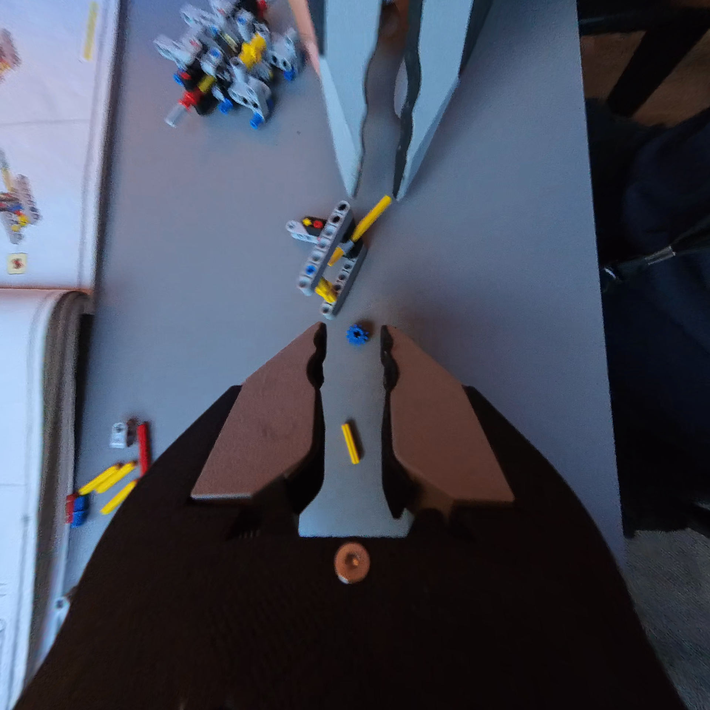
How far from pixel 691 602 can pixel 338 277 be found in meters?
1.271

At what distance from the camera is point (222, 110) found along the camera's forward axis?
21.0 centimetres

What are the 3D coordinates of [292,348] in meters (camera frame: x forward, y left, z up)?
(0.112, 0.023, 0.003)

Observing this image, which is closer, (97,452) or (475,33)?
(475,33)

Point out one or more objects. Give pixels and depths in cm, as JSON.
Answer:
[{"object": "table", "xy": [230, 230], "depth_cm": 20.3}, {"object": "blue gear", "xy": [357, 335], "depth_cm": 18.6}]

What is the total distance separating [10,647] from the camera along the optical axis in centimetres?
15.4

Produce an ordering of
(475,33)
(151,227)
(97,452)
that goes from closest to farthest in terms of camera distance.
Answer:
(475,33) < (97,452) < (151,227)

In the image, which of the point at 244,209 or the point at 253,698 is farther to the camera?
the point at 244,209

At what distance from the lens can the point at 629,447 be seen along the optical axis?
27.7 centimetres

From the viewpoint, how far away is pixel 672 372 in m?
0.227

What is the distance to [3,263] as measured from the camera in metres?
0.194

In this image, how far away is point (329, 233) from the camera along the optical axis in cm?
16.5

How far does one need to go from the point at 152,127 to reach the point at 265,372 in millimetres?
236

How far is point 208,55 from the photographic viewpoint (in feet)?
0.638

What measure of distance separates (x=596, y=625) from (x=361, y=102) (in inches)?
8.15

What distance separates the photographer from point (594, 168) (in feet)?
1.024

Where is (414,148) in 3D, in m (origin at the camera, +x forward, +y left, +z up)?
(0.170, -0.034, 0.118)

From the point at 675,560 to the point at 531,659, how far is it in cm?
122.4
